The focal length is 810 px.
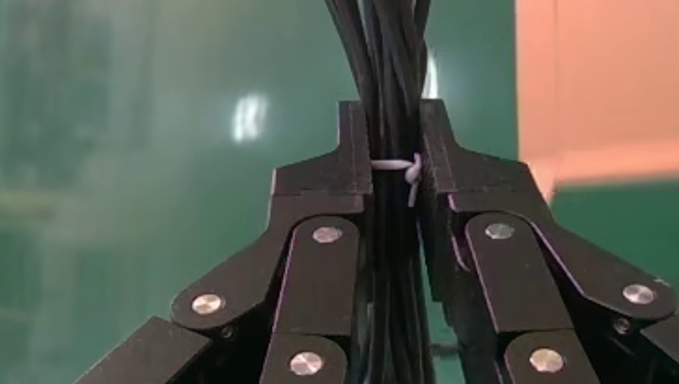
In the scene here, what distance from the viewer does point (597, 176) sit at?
0.52 m

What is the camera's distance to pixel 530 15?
1.861 ft

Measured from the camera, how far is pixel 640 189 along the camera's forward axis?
54.6cm

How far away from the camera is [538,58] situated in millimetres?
561

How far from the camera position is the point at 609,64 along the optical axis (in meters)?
0.51
